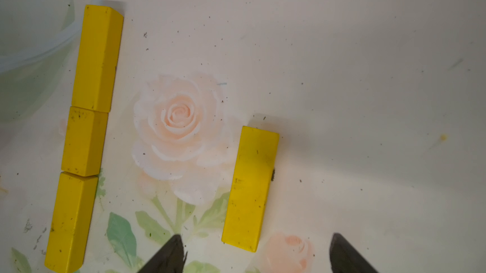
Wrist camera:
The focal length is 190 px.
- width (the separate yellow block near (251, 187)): 3.1 cm
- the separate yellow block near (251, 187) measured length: 9.3 cm
